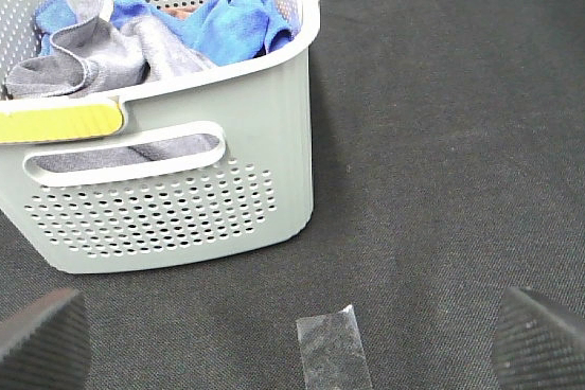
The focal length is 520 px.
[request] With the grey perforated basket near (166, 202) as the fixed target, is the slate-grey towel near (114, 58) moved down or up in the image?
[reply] Down
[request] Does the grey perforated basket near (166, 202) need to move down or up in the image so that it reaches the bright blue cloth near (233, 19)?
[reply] Up
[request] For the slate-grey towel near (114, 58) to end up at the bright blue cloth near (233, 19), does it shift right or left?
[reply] Right
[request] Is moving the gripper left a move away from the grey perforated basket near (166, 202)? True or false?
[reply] False
